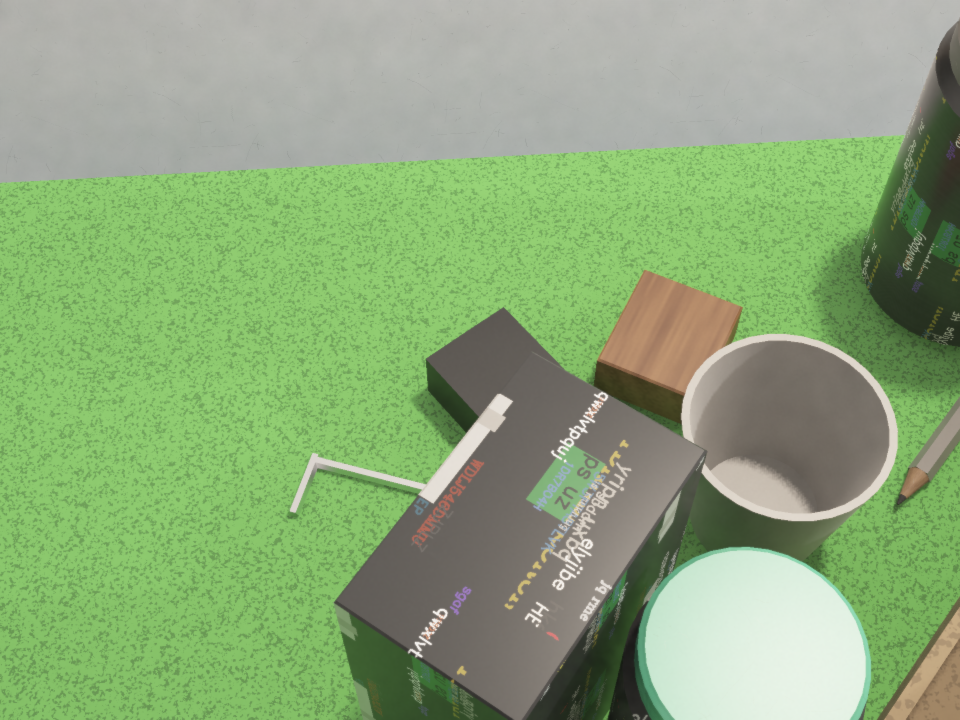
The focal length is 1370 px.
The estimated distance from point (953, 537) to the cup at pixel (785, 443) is 8 cm.
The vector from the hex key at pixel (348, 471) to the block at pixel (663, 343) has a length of 15 cm.
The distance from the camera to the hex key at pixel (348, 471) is 58 cm.
